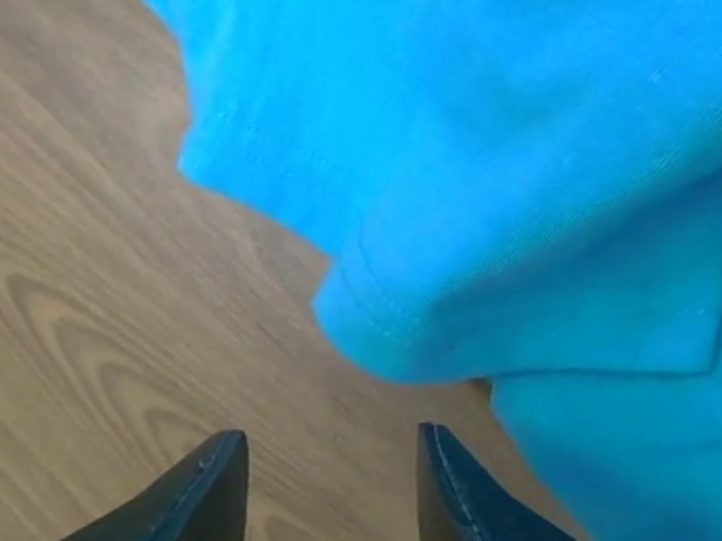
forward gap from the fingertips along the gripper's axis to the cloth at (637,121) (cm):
2.1
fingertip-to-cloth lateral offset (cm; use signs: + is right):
4.6
